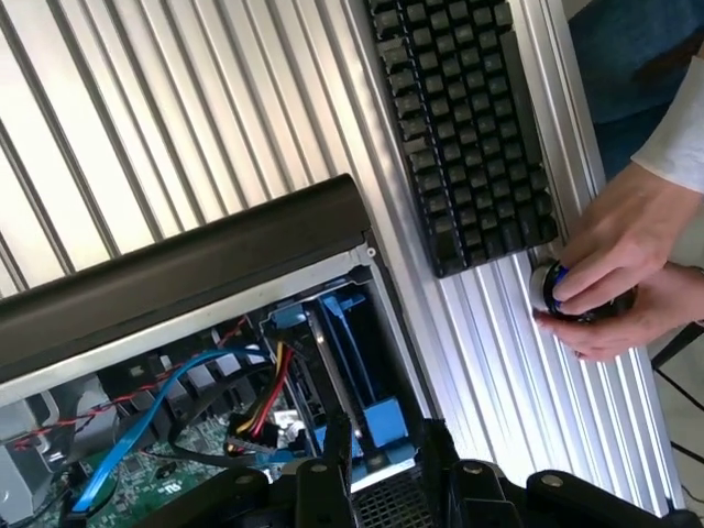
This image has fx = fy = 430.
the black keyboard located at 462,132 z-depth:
368 millimetres
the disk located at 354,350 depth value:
274 millimetres
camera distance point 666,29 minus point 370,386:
249 millimetres
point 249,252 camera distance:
219 millimetres
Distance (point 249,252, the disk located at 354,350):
98 millimetres
